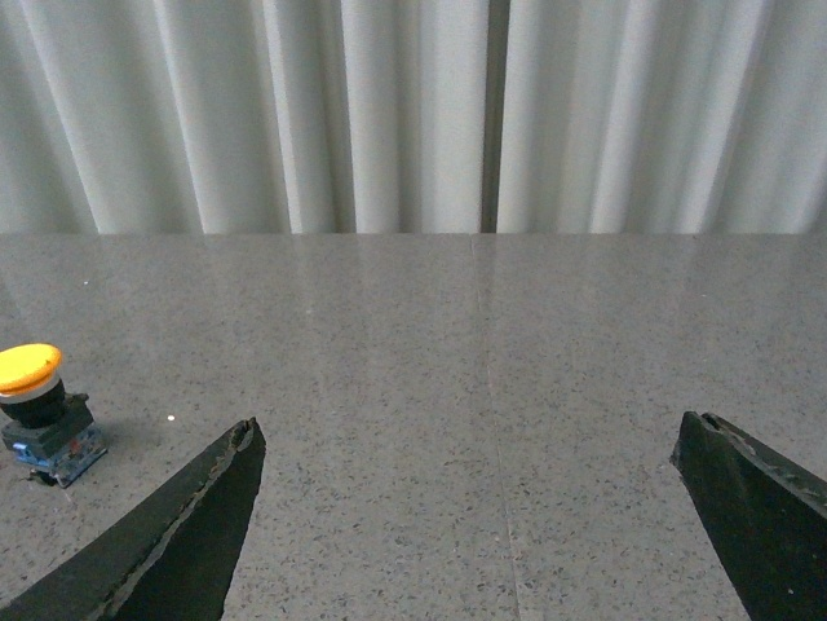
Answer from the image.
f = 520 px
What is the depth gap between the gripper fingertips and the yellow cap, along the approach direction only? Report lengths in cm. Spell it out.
Fifteen centimetres.
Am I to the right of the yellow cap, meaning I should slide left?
Yes.
